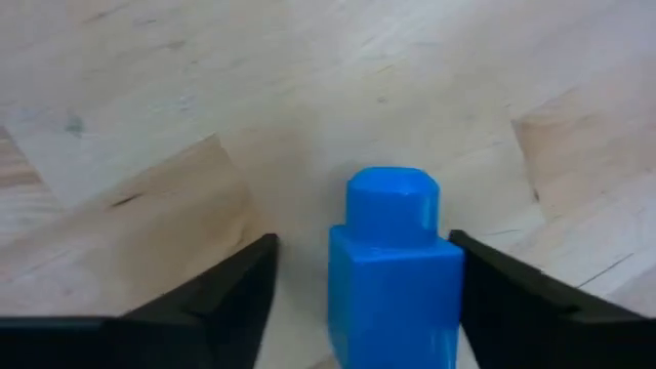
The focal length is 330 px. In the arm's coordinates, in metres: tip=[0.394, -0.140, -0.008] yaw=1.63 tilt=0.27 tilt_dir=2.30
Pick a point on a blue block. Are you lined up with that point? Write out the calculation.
Blue block: at (395, 277)
Going straight down, the gripper lands at: (361, 245)
Error right in the picture: about 0.000 m
Error up in the picture: about 0.001 m
Picture right, in the arm's axes = (cos(yaw), sin(yaw)) = (cos(1.63), sin(1.63)) = (-0.059, 0.998)
Picture up, in the arm's axes = (-sin(yaw), cos(yaw)) = (-0.998, -0.059)
Move = error right * picture right + error up * picture up = 0.000 * (-0.059, 0.998) + 0.001 * (-0.998, -0.059) = (-0.001, 0.000) m
Goal = tip + move = (0.394, -0.140) + (-0.001, 0.000) = (0.393, -0.140) m
Distance to move = sqrt((-0.001)^2 + 0.000^2) = 0.001 m
Lined up (within 0.02 m)? 0.001 < 0.02, so yes
